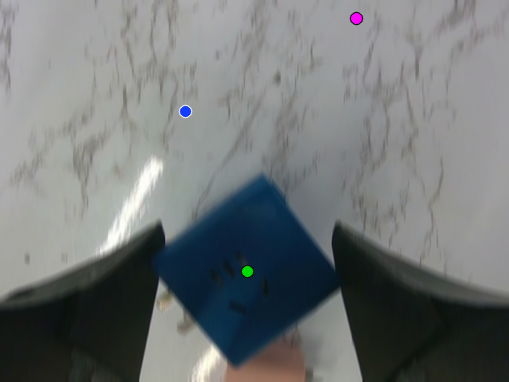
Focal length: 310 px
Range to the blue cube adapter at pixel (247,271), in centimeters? 12.9 centimetres
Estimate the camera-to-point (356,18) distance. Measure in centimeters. 17.7 centimetres
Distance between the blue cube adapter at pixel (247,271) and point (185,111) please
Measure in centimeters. 10.2 centimetres
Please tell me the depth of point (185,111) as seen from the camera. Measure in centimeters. 18.1 centimetres
